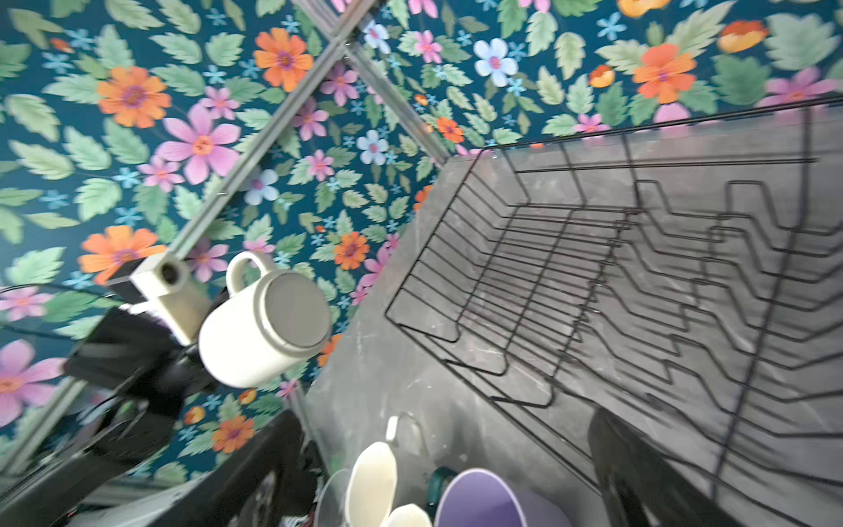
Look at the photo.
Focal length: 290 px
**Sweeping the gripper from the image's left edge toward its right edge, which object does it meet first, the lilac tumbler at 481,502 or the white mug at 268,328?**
The white mug

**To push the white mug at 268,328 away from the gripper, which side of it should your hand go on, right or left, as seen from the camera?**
Right

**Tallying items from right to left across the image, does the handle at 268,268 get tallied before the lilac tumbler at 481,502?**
No

